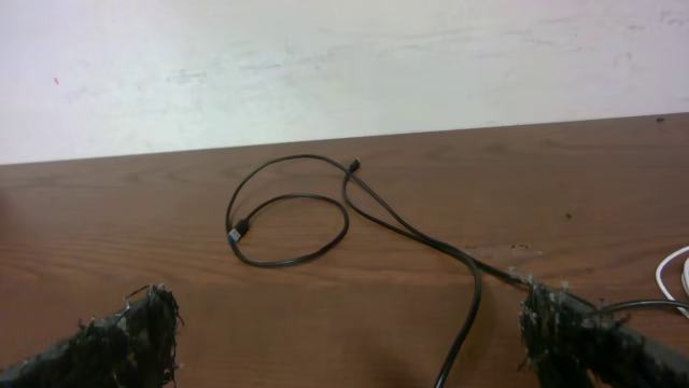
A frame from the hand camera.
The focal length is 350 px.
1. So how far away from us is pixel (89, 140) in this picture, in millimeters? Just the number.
712
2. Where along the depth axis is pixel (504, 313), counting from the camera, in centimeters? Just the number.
27.6
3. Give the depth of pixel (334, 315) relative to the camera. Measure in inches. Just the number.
11.8
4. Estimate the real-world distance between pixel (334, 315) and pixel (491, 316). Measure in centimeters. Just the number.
12.8
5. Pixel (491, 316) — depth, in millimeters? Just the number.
275
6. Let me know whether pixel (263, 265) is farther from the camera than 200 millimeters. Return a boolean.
True
